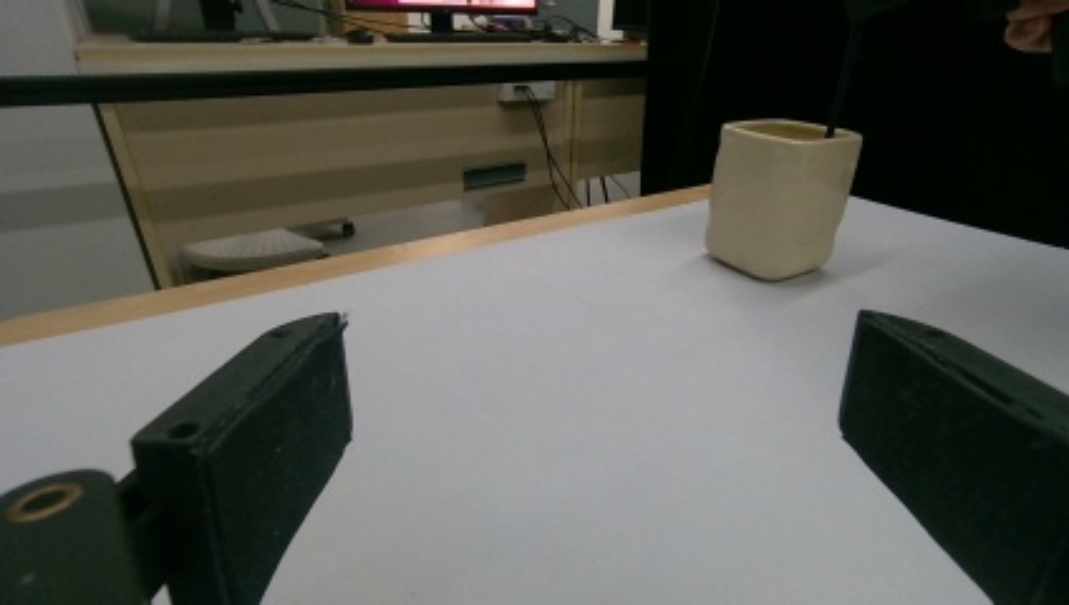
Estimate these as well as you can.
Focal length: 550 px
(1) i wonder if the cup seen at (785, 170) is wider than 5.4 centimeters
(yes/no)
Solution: yes
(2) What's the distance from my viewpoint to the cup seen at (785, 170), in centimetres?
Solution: 37.7
